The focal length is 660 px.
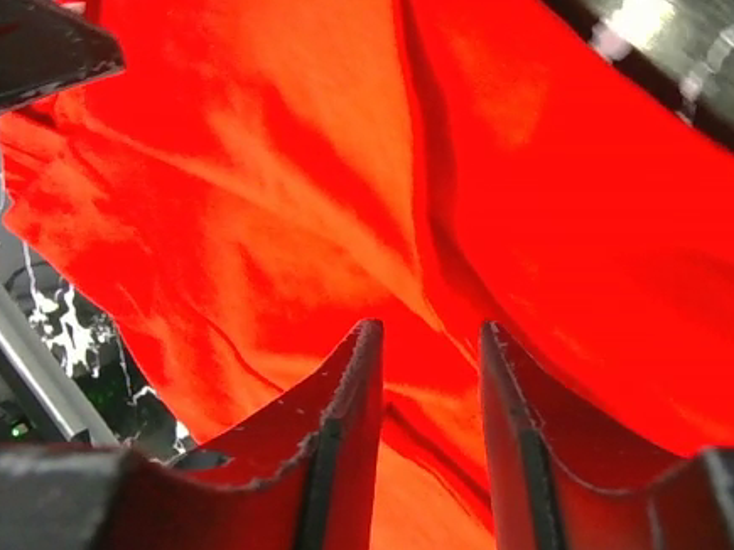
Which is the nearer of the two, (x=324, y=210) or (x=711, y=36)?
(x=711, y=36)

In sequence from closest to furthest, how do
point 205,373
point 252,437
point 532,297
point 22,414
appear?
point 252,437 → point 532,297 → point 205,373 → point 22,414

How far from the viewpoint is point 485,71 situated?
161 millimetres

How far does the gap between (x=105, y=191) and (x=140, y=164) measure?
33 mm

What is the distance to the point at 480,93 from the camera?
16.5 cm

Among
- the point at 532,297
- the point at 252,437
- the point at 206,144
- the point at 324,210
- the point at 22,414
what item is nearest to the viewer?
the point at 252,437

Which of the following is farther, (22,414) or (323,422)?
(22,414)

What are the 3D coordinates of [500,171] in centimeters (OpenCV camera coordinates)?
(3.6, -2.8, 17.5)

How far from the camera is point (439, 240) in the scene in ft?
0.615

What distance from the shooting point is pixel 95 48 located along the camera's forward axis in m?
0.232

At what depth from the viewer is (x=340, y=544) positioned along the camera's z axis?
0.085 metres

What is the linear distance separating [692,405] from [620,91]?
0.264 ft

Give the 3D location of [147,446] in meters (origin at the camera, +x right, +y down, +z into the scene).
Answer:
(-0.118, 0.093, 0.376)

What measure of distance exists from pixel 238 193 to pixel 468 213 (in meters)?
0.087

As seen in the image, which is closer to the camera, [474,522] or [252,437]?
[252,437]

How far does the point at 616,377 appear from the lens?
0.170 metres

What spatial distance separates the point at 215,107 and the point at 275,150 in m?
0.036

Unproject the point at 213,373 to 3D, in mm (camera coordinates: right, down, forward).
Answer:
(-65, 42, 295)

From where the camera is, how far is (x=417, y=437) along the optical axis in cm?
23.3

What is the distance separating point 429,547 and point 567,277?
0.128 metres

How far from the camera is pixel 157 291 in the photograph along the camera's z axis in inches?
11.89

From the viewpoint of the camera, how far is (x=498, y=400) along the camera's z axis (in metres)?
0.101

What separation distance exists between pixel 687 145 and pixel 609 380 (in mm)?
65
